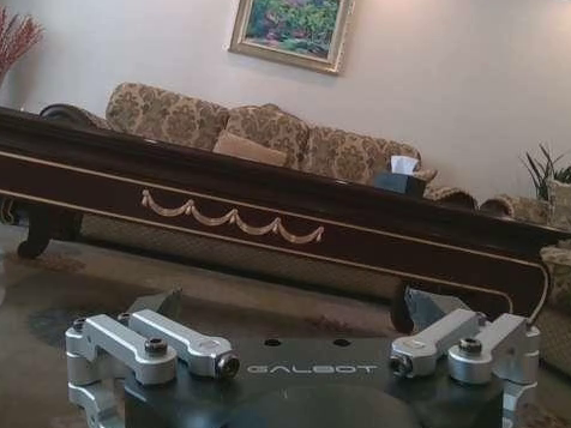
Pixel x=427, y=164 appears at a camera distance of 3.41m.
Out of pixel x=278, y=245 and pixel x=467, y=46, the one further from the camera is pixel x=467, y=46.
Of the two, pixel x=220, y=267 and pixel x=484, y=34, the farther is pixel x=484, y=34.
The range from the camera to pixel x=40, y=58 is 3.17m.
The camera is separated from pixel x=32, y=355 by 1.01m.
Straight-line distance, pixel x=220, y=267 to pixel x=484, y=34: 2.61m.
